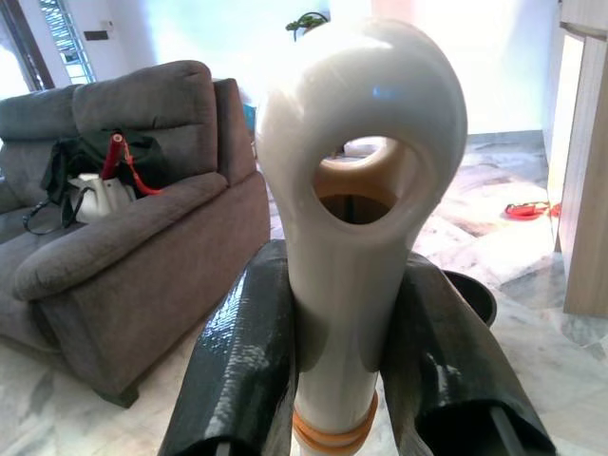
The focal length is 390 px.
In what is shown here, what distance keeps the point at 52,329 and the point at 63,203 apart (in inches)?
18.89

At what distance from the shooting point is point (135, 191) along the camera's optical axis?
1.223m

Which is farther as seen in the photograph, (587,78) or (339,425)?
(587,78)

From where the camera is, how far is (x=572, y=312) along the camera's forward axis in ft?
3.653

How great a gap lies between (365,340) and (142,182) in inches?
45.15

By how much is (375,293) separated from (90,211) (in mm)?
1373

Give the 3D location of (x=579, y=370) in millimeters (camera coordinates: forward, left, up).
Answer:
(947, -678, -365)

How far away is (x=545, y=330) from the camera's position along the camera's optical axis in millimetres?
1080

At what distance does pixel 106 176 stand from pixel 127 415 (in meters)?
0.694

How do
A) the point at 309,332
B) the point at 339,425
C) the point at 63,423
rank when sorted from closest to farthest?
the point at 309,332, the point at 339,425, the point at 63,423

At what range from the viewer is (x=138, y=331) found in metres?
1.015

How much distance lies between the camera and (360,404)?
3.65 inches

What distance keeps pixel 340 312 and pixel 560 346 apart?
1209 mm

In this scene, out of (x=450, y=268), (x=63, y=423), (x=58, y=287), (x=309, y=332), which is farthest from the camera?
(x=450, y=268)

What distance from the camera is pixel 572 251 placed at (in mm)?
1056

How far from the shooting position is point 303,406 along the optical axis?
92 millimetres

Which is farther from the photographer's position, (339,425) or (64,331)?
(64,331)

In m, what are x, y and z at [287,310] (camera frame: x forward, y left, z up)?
(0.067, 0.003, -0.015)

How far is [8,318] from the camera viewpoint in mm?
1045

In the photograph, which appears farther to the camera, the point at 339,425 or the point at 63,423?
the point at 63,423

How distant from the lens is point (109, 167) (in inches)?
44.70

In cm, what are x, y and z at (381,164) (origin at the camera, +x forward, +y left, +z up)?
(6.9, -1.3, 1.1)

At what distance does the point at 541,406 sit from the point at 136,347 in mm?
1012
